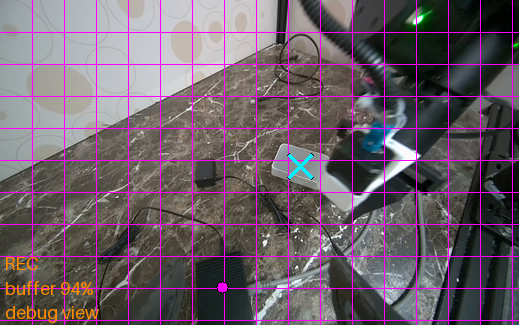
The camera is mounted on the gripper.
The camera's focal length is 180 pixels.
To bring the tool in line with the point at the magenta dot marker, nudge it left.
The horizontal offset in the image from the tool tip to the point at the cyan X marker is 8.9 cm right.
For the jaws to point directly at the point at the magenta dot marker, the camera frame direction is down.
